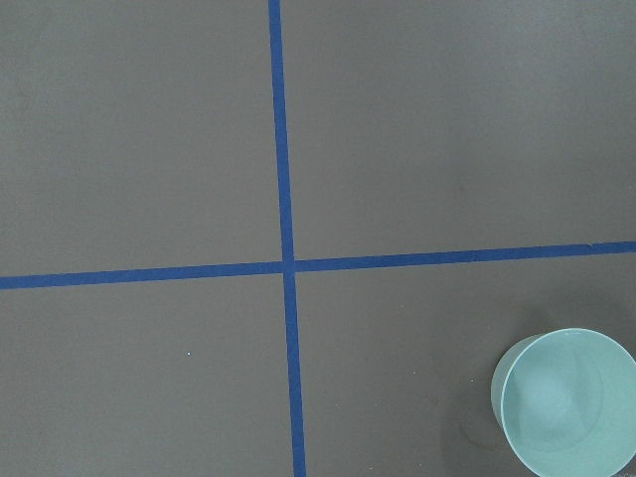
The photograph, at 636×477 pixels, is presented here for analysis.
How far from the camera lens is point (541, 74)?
1.379 ft

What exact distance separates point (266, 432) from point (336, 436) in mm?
59

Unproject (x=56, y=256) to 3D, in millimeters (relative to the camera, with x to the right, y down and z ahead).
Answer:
(-220, 14, 388)

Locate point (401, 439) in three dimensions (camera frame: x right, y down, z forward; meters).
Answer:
(0.072, 0.171, 0.396)

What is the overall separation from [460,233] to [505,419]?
16.7 centimetres

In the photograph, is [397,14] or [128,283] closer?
[128,283]

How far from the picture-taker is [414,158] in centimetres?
41.0

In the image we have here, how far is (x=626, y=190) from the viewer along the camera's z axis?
41.9cm

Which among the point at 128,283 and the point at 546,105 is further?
the point at 546,105

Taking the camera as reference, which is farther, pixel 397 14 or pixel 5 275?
pixel 397 14

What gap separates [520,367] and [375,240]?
6.64 inches

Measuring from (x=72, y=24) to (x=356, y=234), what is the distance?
0.31 meters

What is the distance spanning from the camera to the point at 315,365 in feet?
1.30

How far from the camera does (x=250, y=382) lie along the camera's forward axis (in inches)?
15.41

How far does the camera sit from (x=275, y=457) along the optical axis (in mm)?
389

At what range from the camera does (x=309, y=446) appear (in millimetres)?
391

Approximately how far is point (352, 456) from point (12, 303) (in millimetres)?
313

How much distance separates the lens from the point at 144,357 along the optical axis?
38.7cm

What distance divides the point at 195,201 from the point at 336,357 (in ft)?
0.59

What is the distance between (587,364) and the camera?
40.6 centimetres

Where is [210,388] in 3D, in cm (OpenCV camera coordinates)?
(-9.1, 12.5, 38.9)
